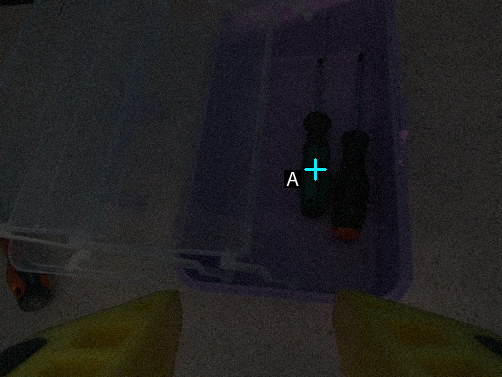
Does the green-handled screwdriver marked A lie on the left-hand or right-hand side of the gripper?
right
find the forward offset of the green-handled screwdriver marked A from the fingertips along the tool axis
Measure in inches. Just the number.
6.9
